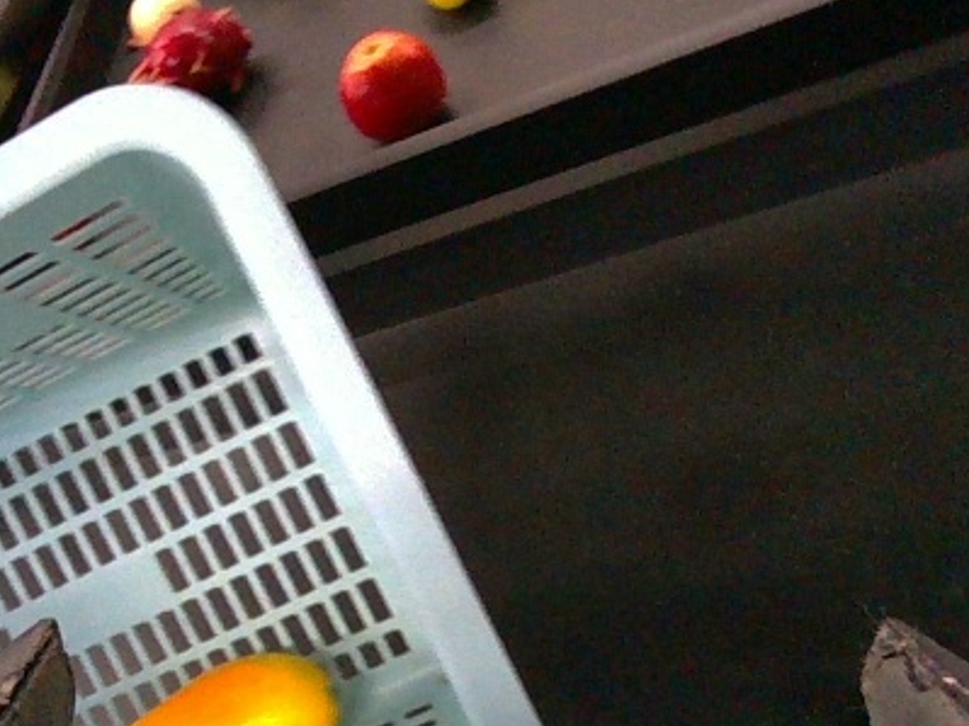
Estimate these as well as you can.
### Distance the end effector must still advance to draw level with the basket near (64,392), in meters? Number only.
0.323

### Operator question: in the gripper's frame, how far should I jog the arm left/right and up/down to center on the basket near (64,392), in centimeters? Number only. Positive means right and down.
-15.0, 14.3

